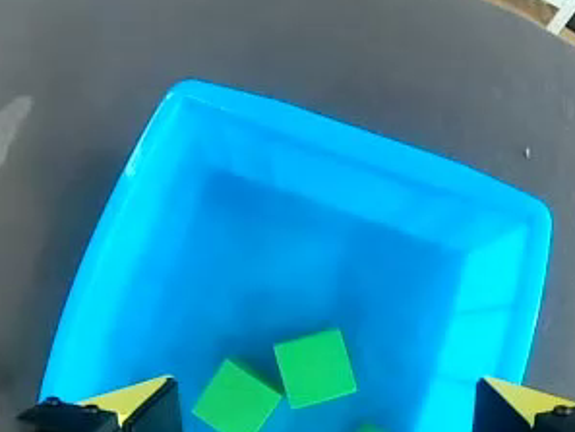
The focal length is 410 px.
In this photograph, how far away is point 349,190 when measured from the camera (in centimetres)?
18.4

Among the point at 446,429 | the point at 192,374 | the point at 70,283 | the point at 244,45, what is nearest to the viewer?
the point at 446,429

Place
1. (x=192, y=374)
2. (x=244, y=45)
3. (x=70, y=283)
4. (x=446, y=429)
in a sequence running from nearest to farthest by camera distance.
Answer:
1. (x=446, y=429)
2. (x=192, y=374)
3. (x=70, y=283)
4. (x=244, y=45)

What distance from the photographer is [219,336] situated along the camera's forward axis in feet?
0.645

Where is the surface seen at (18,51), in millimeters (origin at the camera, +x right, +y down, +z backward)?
(-233, -141, -273)

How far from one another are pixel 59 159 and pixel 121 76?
0.069m

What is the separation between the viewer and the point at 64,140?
0.241 metres

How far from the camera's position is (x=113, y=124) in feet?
0.794

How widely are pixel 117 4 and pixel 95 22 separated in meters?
0.022

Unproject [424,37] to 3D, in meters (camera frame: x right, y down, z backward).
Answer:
(0.091, -0.125, -0.252)

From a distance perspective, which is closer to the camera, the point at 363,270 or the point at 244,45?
the point at 363,270

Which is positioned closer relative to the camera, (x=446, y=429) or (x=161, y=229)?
(x=446, y=429)

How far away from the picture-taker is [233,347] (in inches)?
7.67

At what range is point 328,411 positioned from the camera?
0.184m

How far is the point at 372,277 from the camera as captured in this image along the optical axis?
7.91 inches

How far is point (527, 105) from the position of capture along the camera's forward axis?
23.6 centimetres

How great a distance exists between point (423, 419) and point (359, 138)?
0.137 m

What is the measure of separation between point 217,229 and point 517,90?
21.5 cm

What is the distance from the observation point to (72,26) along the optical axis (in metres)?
0.274

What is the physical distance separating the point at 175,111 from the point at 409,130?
0.453ft

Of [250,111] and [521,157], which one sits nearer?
[250,111]

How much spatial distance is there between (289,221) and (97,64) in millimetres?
185

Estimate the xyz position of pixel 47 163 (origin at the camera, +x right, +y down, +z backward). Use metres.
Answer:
(-0.160, -0.036, -0.237)
